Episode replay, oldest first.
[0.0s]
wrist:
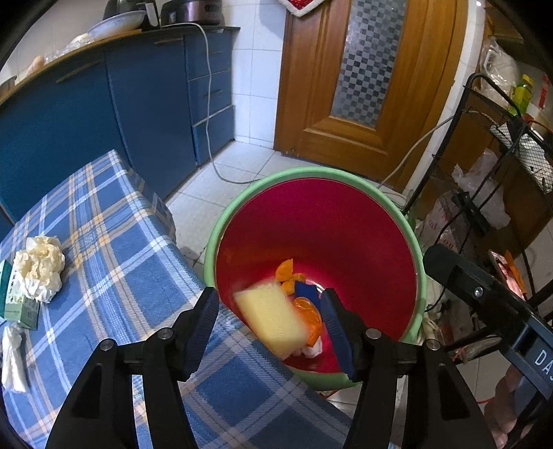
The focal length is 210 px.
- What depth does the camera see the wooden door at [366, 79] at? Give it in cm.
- 74.3 cm
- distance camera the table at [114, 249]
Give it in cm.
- 15.7 cm
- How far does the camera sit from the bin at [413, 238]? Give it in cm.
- 21.5 cm
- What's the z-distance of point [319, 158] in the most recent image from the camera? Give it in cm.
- 115.4 cm
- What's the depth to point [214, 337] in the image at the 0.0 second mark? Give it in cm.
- 12.5 cm
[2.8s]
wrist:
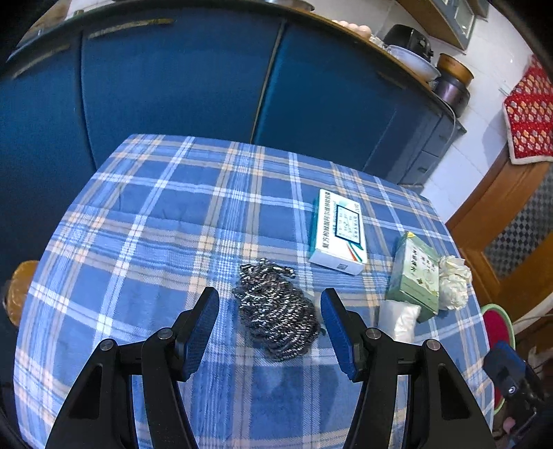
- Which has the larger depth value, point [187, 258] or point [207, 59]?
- point [207, 59]
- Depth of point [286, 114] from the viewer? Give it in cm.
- 43.6 cm
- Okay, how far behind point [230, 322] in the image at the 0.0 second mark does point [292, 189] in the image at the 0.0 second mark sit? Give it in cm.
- 13.8 cm
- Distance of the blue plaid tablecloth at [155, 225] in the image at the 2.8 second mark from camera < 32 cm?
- yes
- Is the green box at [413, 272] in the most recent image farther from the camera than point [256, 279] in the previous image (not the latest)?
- no
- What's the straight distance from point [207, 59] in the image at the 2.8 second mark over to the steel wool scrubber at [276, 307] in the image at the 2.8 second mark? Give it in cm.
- 40.8 cm
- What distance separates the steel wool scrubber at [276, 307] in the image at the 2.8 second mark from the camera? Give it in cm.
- 11.1 cm
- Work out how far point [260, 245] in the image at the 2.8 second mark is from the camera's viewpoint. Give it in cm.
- 18.2 cm
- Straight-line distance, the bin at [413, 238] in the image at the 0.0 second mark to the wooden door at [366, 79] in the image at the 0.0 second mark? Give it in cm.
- 95.9 cm
